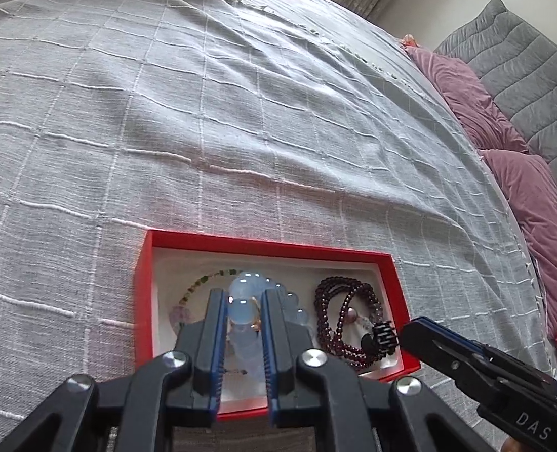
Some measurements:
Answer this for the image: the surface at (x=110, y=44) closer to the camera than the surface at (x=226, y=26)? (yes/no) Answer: yes
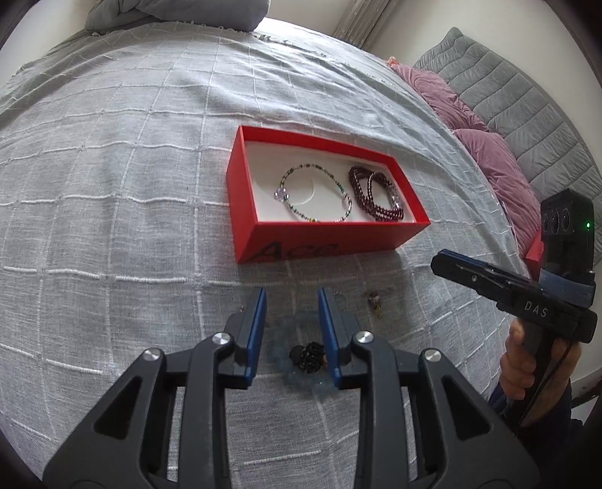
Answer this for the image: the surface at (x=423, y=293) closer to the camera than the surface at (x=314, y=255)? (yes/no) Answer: no
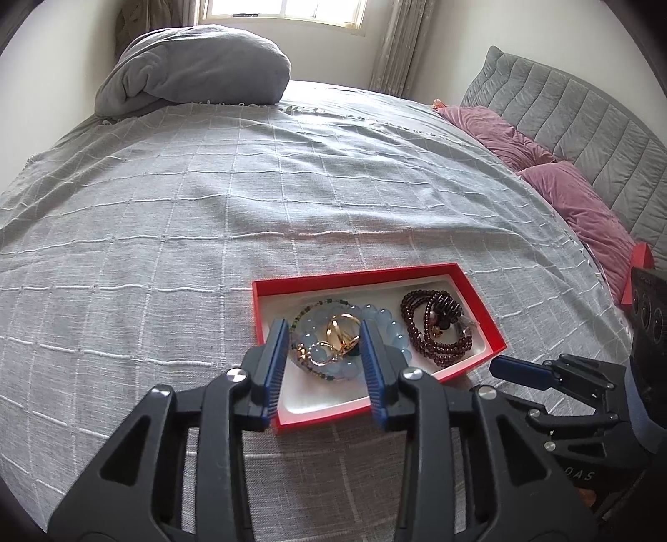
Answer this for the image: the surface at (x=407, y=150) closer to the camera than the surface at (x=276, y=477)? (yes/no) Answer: no
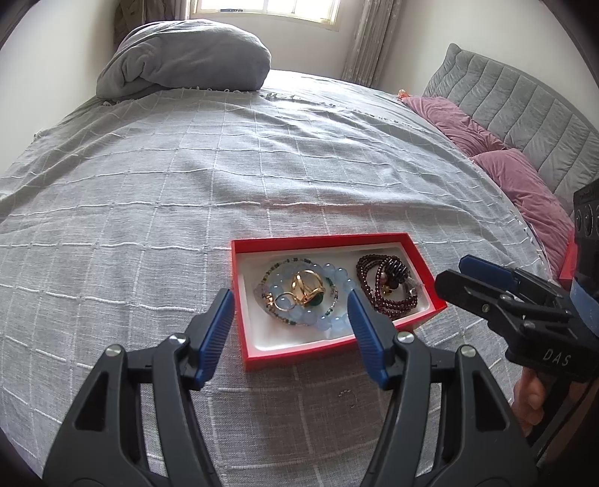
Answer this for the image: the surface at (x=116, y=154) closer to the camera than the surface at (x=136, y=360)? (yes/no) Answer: no
